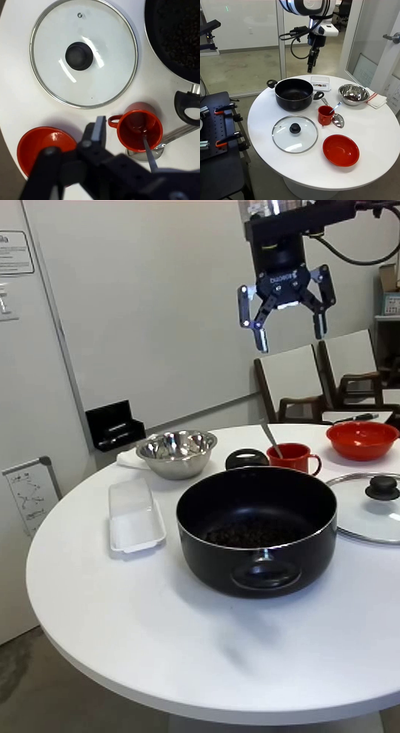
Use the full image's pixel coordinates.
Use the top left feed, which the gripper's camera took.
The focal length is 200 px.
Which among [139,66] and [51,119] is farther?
[51,119]

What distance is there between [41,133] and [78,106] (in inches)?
4.61

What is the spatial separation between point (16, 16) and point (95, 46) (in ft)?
0.635

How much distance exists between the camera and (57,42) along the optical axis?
48.1 cm

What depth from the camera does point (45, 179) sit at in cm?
9.1

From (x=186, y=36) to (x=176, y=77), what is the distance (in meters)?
0.089

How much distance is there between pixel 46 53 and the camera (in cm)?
49.3

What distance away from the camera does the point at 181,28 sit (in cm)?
41.4

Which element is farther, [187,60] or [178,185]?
[187,60]

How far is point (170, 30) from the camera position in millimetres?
422

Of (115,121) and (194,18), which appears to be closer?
(194,18)

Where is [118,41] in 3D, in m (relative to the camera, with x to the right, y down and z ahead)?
(0.042, -0.130, 0.452)

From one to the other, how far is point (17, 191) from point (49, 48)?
1.386m

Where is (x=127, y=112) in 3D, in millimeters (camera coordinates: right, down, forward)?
(55, 25, 406)

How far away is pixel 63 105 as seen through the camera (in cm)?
52.1

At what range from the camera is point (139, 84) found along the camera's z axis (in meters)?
0.467

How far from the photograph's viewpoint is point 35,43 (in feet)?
1.614
